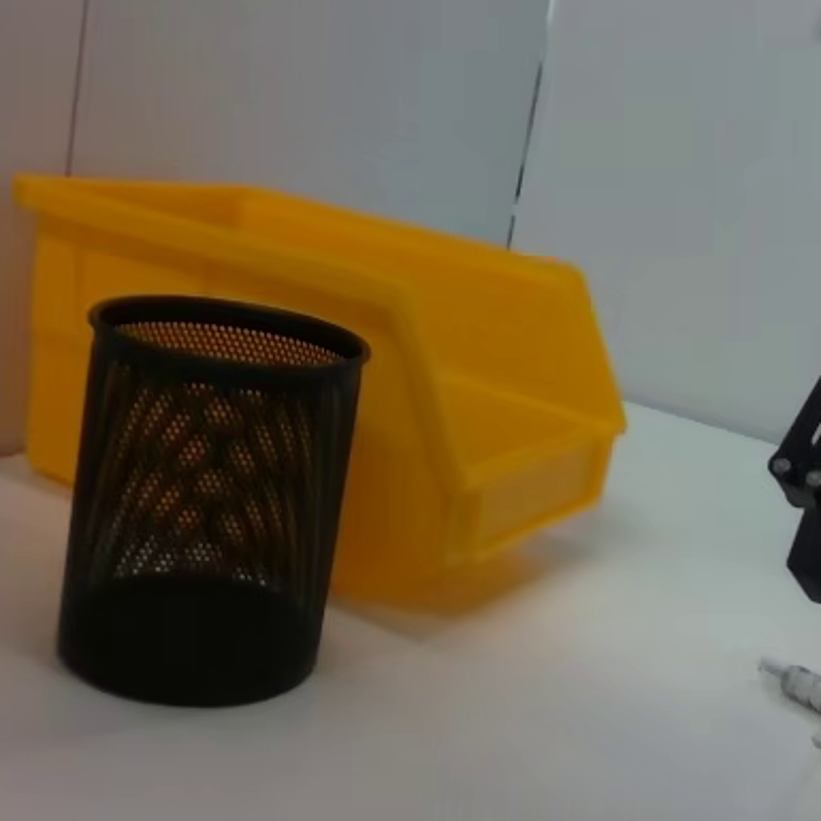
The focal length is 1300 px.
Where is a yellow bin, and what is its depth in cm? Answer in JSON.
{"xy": [493, 410], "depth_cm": 56.2}
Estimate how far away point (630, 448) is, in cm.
76.5
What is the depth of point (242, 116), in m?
0.636
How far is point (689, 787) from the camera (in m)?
0.386
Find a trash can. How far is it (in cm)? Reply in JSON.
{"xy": [222, 401], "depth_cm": 35.6}
